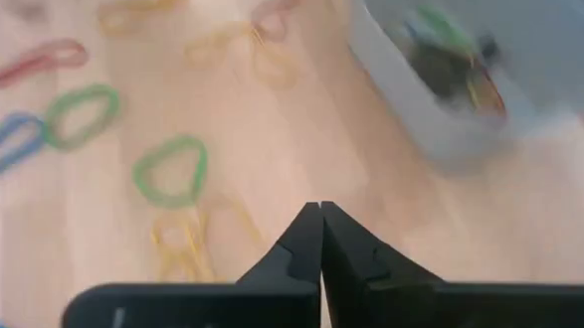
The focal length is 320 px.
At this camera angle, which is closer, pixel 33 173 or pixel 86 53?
pixel 33 173

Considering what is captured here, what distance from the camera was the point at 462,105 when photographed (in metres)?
0.294

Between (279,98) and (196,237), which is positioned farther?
(279,98)

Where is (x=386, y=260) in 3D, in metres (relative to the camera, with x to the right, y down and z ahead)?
(0.019, 0.020, 0.066)

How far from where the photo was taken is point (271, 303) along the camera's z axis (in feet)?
0.111

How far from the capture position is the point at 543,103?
28.5cm

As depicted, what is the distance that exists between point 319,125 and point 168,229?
150 millimetres

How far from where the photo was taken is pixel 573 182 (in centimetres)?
27.0

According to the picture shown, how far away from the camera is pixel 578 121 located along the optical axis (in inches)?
11.69

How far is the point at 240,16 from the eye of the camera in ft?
1.108

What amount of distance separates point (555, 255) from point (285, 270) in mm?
277

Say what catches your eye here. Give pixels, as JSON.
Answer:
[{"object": "green band", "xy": [171, 172]}, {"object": "yellow band", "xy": [187, 233]}]

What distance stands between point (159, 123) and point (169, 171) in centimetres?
4.8

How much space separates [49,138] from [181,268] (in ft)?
0.539

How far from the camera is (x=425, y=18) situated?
13.40 inches

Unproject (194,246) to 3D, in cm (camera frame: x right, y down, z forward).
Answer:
(-7.2, 6.1, 23.7)

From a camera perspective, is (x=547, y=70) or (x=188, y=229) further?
(x=547, y=70)

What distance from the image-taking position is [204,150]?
271 mm
